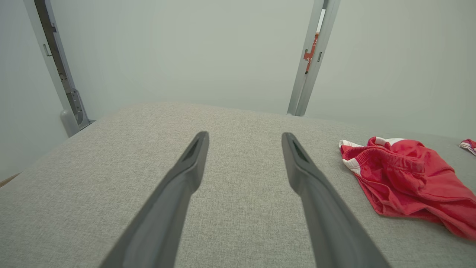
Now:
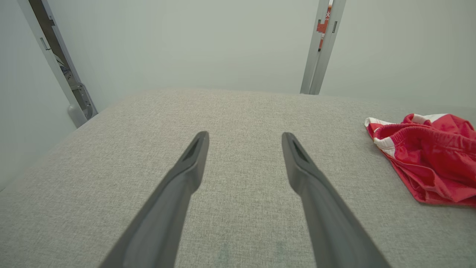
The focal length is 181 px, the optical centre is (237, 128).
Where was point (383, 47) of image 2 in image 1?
[361, 77]
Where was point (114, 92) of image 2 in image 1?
[108, 100]
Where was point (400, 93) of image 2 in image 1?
[377, 118]
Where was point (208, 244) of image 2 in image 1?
[197, 243]
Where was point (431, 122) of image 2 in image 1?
[390, 145]
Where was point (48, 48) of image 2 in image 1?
[49, 54]
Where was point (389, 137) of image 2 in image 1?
[354, 158]
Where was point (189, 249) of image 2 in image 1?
[180, 246]
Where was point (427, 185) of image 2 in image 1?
[384, 199]
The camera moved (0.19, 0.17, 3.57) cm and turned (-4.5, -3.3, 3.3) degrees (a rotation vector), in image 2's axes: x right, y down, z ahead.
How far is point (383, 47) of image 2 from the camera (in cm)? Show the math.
Match in image 1: (361, 77)
Lens distortion: small
Without the rotation = (361, 77) rotated by (4.5, 3.3, -3.3) degrees = (377, 51)
Disparity in x = 377 - 383 = -6 px, too small to triangulate
Depth: about 60.0 cm
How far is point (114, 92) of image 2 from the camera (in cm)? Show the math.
Match in image 1: (108, 100)
Lens distortion: small
Without the rotation = (108, 100) rotated by (4.5, 3.3, -3.3) degrees = (120, 94)
Disparity in x = 120 - 114 = 6 px, too small to triangulate
Depth: about 82.6 cm
